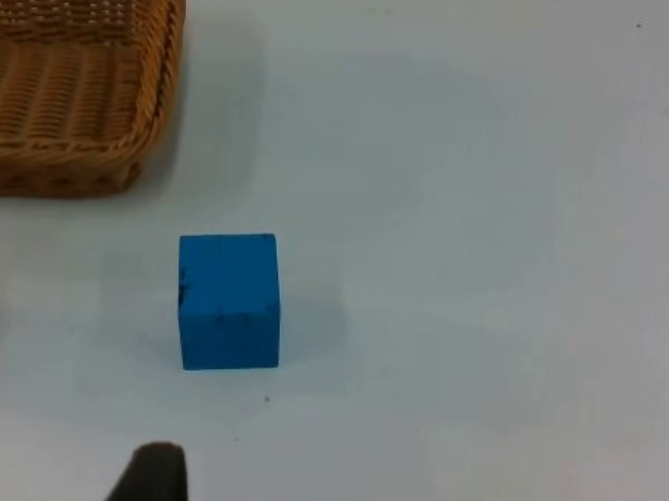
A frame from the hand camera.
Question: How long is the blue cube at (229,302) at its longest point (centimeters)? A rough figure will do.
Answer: Approx. 7 cm.

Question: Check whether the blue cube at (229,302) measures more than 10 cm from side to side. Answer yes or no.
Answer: No.

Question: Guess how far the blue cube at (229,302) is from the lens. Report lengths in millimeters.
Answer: Approx. 422 mm.

